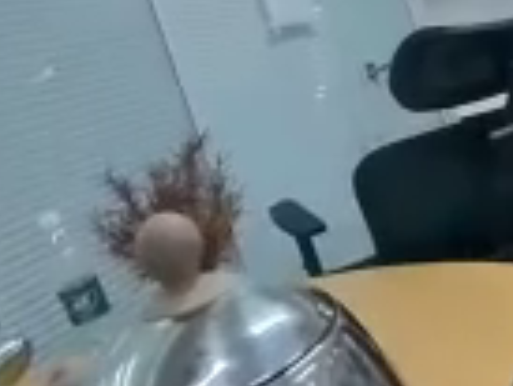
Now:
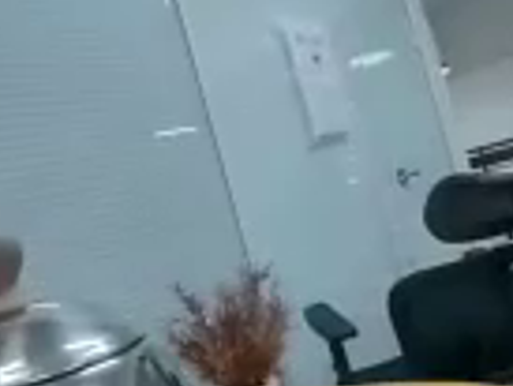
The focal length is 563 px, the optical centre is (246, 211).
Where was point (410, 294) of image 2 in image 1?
[377, 174]
